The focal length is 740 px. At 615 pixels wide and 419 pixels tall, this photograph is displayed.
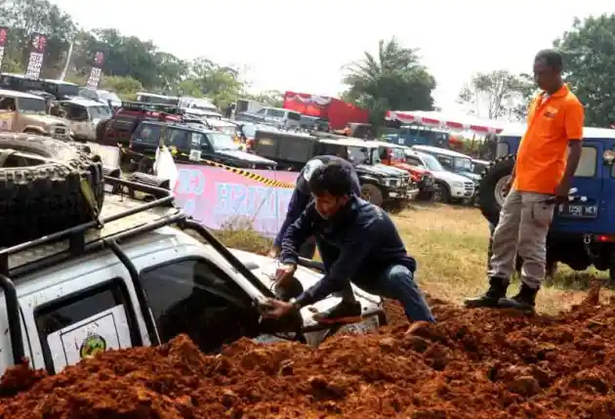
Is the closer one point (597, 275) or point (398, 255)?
point (398, 255)

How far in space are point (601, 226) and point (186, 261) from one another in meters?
7.87

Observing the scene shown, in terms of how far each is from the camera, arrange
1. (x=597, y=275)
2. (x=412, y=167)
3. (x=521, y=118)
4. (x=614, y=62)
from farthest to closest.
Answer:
(x=521, y=118), (x=614, y=62), (x=412, y=167), (x=597, y=275)

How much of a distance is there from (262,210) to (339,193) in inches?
290

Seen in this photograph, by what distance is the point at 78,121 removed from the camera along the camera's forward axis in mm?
25797

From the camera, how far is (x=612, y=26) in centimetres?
4328

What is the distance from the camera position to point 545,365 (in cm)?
330

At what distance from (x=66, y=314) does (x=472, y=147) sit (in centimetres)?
4033

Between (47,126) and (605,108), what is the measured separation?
31511mm

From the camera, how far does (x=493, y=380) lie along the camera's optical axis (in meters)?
3.08

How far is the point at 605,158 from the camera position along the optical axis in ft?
32.4

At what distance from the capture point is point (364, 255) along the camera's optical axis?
400cm

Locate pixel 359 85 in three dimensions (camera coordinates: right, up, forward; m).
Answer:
(3.92, 9.30, 55.75)

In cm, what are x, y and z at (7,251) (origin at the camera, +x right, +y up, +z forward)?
(-95, -13, 236)

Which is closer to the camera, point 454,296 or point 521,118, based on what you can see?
point 454,296

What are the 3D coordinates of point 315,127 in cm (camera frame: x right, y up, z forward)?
(45, 450, 4075)

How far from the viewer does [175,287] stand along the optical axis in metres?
3.18

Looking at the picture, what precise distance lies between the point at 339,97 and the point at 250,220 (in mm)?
48031

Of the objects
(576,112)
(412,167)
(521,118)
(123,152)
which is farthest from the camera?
(521,118)

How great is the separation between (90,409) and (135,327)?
87 centimetres

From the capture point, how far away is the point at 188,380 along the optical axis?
8.04 ft

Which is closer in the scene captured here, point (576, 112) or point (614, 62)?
point (576, 112)

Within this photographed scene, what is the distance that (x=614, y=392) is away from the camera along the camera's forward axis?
9.60ft
